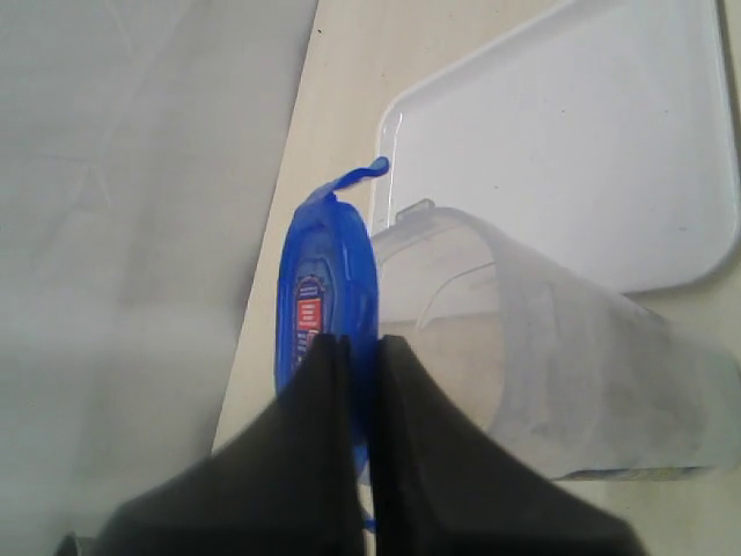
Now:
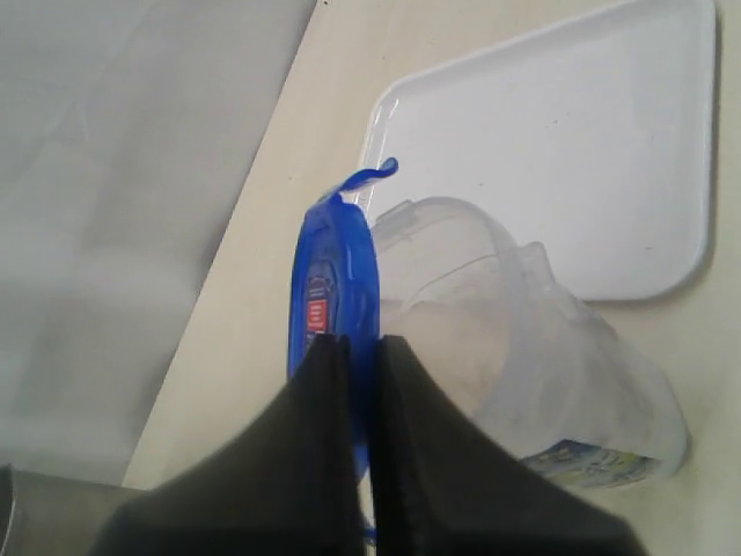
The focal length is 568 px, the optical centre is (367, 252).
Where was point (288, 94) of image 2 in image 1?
[297, 126]
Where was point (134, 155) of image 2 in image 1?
[156, 211]
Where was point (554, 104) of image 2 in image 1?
[558, 93]
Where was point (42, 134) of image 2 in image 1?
[64, 206]
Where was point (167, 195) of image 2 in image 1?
[193, 244]
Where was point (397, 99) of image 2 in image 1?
[401, 113]
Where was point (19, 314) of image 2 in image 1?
[66, 383]
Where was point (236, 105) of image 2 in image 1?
[248, 146]
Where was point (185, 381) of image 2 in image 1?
[236, 426]
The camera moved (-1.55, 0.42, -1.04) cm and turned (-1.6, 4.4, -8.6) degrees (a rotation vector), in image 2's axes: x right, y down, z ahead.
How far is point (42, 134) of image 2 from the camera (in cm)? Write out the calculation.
In image 1: (64, 206)
Lens distortion: small
With the camera's turn undone = (64, 206) rotated by (1.6, -4.4, 8.6) degrees = (17, 137)
Shift in x = 17 - 42 = -25 px
Pixels from centre = 17 - 367 = -350 px
Depth = (focal length * move right - pixels from centre * move ahead) / shift = (568 * (-1.55) - (-350) * (-1.04)) / (-25) = (-880.4 - 364) / (-25) = -1244.4 / (-25) = 49.8 cm
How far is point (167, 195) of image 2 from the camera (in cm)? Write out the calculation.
In image 1: (193, 244)
Lens distortion: small
With the camera's turn undone = (193, 244) rotated by (1.6, -4.4, 8.6) degrees = (148, 198)
Shift in x = 148 - 167 = -19 px
Pixels from centre = 148 - 367 = -219 px
Depth = (focal length * move right - pixels from centre * move ahead) / shift = (568 * (-1.55) - (-219) * (-1.04)) / (-19) = (-880.4 - 227.76) / (-19) = -1108.16 / (-19) = 58.3 cm
